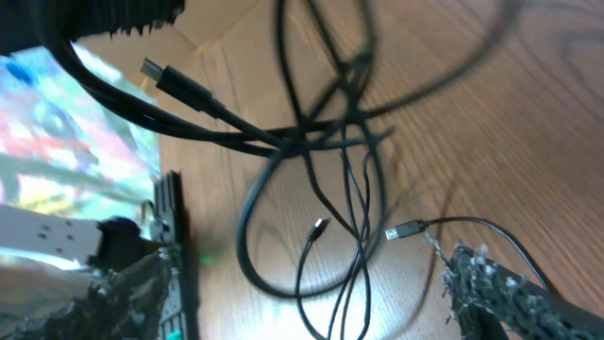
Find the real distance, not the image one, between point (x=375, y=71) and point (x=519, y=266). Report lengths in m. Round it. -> 0.33
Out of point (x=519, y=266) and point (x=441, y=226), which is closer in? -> point (x=519, y=266)
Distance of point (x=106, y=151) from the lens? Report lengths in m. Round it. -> 1.03
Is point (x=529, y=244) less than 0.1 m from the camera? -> no
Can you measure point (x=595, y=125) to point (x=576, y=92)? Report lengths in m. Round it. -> 0.04
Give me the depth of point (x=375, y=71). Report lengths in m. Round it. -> 0.49
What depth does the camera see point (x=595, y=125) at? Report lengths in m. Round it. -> 0.31
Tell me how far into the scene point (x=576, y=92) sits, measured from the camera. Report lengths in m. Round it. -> 0.33
